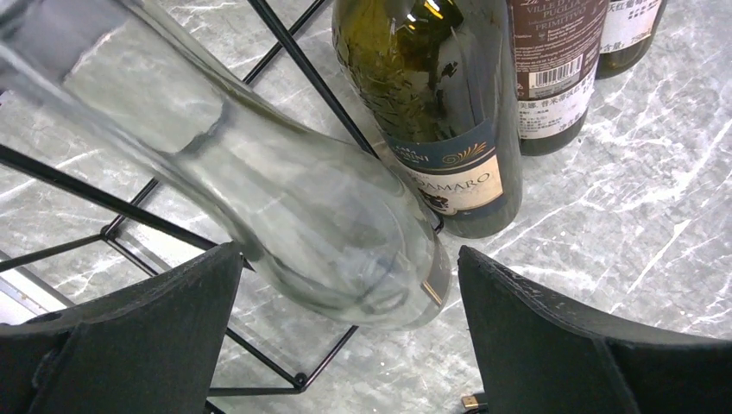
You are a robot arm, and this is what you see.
**Question:** What is the lateral distance, with direction, from the gripper tips to the wine bottle located at [621, 21]?
**Answer:** 17.7 centimeters right to line up with the wine bottle located at [621, 21].

**Question:** Operator question: is the rack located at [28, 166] to the gripper's left in this view? True or false?
**Answer:** true

**Question:** Let me know the depth of the wine bottle located at [621, 21].
**Answer:** The depth is 24.8 centimeters.

